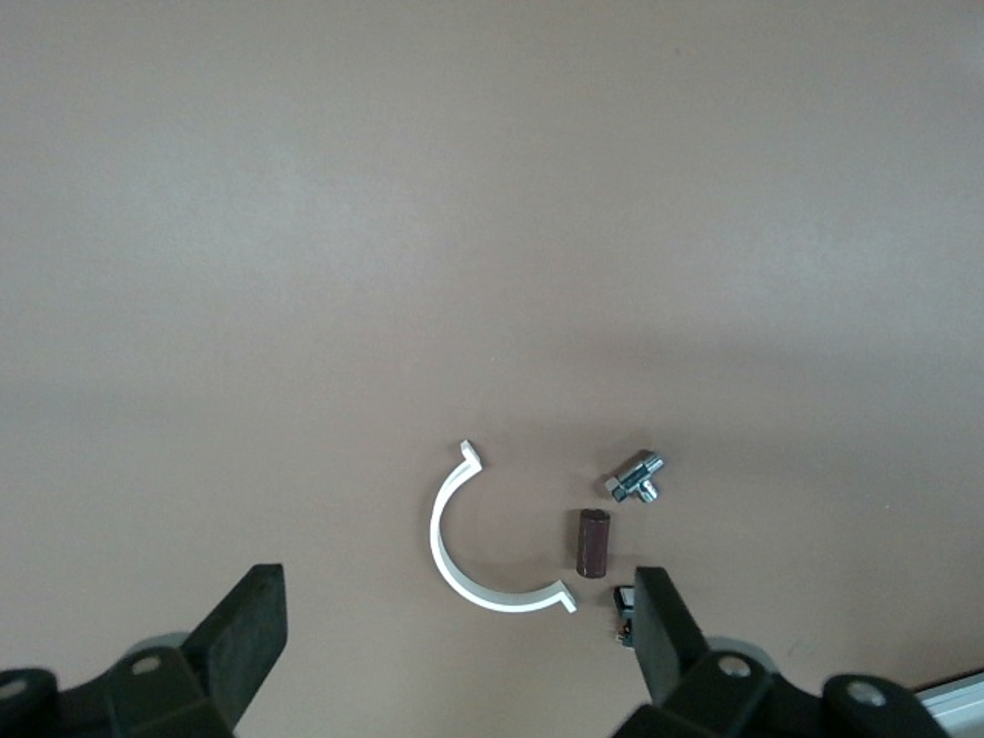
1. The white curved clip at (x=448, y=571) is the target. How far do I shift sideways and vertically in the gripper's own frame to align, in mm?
37 mm left, 162 mm down.
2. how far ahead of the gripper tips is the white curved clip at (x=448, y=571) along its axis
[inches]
About 15.6 in.
